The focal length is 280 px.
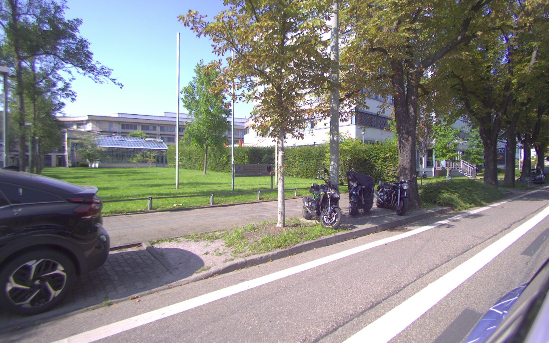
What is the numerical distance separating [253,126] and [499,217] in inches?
308

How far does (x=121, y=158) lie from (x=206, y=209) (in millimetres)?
52819

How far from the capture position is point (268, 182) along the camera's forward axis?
65.2 ft

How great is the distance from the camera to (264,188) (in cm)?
1627

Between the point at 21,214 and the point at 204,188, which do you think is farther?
the point at 204,188

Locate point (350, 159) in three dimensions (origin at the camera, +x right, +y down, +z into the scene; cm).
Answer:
(553, -57, 1959)

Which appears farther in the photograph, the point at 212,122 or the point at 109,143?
the point at 109,143

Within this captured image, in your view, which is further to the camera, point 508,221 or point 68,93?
point 68,93

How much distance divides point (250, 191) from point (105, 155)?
146ft

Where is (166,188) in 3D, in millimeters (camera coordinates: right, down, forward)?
(-5624, 1039, 15317)

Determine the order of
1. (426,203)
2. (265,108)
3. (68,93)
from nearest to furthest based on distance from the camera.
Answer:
(265,108)
(426,203)
(68,93)

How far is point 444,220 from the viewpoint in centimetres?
818

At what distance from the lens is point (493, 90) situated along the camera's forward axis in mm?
18058

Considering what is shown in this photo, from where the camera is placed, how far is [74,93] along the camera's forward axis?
48.4 feet

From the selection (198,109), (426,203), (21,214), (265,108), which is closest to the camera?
(21,214)

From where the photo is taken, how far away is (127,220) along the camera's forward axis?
7.29 m

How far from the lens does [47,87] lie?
549 inches

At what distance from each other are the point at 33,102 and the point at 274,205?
12735mm

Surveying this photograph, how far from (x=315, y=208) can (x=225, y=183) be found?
1248 cm

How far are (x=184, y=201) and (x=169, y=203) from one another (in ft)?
1.58

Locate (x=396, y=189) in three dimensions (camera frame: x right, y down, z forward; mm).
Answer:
(4141, 680, 9372)

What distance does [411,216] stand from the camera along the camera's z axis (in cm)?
848

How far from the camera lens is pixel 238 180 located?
2081 cm
